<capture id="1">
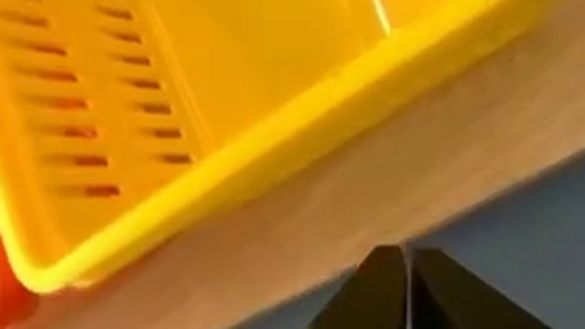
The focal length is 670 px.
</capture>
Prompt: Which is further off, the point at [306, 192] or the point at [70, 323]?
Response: The point at [70, 323].

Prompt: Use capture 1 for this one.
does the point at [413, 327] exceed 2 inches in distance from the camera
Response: Yes.

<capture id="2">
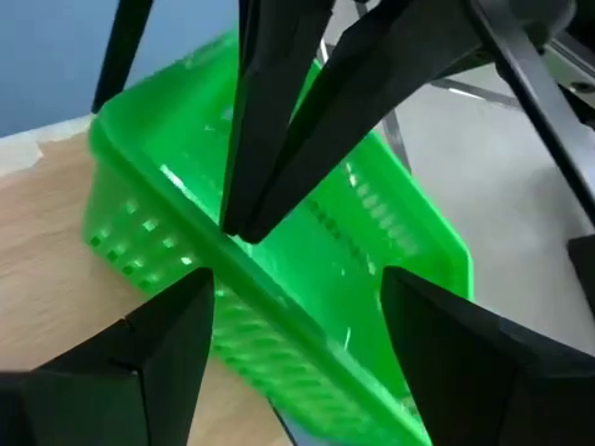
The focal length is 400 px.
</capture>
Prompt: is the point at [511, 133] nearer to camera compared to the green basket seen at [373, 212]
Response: No.

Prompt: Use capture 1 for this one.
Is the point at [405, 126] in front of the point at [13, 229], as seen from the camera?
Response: No.

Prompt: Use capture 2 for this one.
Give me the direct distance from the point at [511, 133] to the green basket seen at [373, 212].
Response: 74.0 inches.

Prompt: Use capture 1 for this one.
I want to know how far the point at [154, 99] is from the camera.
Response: 6.9 inches.

